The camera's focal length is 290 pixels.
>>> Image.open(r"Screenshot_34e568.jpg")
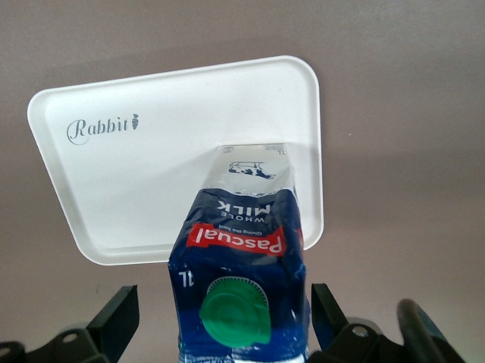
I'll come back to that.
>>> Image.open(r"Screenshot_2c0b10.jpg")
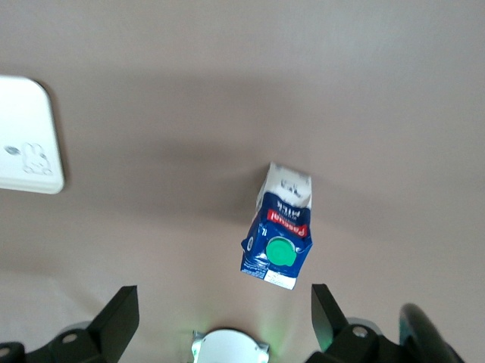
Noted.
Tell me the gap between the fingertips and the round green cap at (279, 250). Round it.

19 centimetres

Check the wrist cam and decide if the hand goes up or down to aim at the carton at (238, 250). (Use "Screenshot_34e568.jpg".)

Up

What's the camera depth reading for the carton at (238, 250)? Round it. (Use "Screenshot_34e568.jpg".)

16 centimetres

